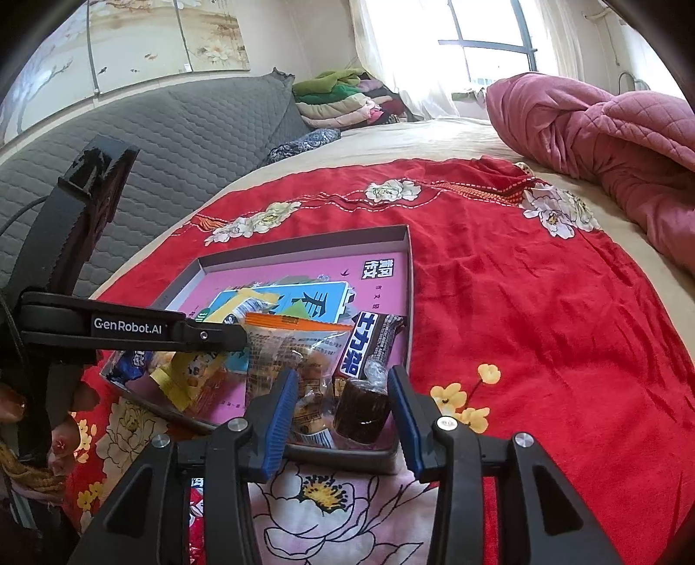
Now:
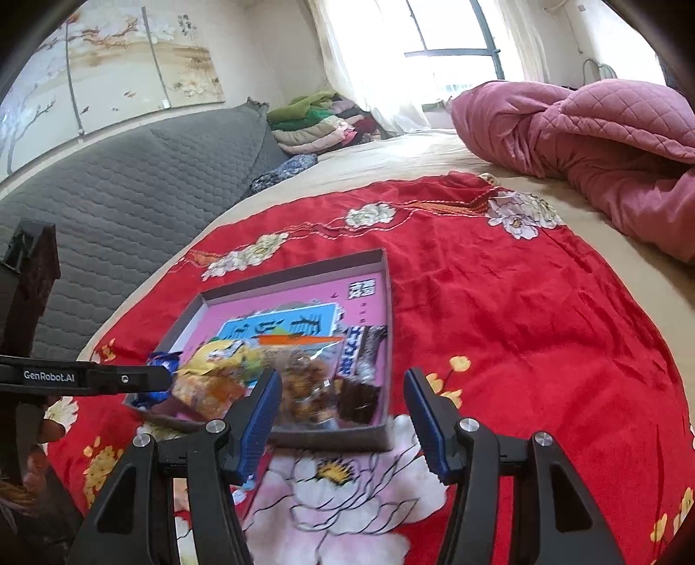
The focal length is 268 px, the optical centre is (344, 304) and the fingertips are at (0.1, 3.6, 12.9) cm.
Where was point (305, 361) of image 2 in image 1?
[299, 355]
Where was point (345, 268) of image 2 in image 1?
[361, 243]
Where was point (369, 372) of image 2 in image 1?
[382, 376]
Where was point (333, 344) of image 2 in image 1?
[338, 335]
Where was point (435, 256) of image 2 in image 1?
[465, 241]
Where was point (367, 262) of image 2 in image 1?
[386, 239]
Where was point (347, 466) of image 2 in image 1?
[339, 489]
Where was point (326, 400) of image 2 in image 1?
[322, 404]
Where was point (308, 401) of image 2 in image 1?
[299, 406]
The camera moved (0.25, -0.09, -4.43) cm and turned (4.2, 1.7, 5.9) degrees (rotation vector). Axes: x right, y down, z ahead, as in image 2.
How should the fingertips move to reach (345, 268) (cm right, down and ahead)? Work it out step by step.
Match in image 1: (361, 243)
Lens distortion: small
Without the rotation = (361, 243) rotated by (-4.2, -1.7, -5.9) degrees = (348, 262)
Disparity in y = 262 - 268 = -6 px, too small to triangulate
Estimated depth ≈ 33.5 cm
Right of the camera = (x - centre x) · depth / focal length = (345 - 344) · 33.5 / 268 = 0.1 cm
Down from the camera = (y - centre y) · depth / focal length = (268 - 304) · 33.5 / 268 = -4.5 cm
From the fingertips = (right, down, depth) - fingertips = (0.1, -4.5, 33.5) - (0.1, 3.6, 12.9) = (0.0, -8.1, 20.6) cm
Between the fingers? no
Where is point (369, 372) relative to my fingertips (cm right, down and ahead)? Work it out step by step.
Match in image 1: (382, 376)
Lens distortion: small
Without the rotation = (382, 376) rotated by (-4.2, -1.7, -5.9) degrees = (383, 393)
Disparity in y = 393 - 372 = 21 px
Pixels from centre = 393 - 304 = 89 px
Depth = (focal length · move down - pixels from centre · move ahead) / disparity = (268 · (-0.09) - 89 · (-4.43)) / 21 = (-24.12 - (-394.27)) / 21 = 370.15 / 21 = 17.6 cm
Right of the camera = (x - centre x) · depth / focal length = (369 - 344) · 17.6 / 268 = 1.6 cm
Down from the camera = (y - centre y) · depth / focal length = (372 - 304) · 17.6 / 268 = 4.5 cm
From the fingertips = (right, down, depth) - fingertips = (1.6, 4.5, 17.6) - (0.1, 3.6, 12.9) = (1.5, 0.9, 4.7) cm
Between the fingers? no
